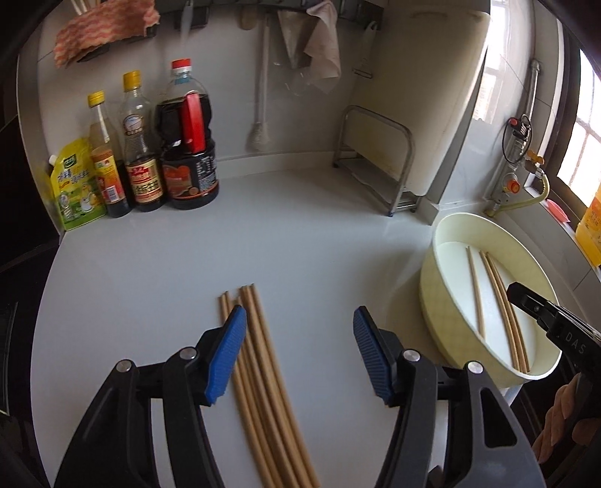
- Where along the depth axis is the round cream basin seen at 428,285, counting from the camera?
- 24.2 centimetres.
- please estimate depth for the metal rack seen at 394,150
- 35.8 centimetres.
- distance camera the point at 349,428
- 16.9 centimetres.
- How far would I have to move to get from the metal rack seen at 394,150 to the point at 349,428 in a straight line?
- 41.7 centimetres.
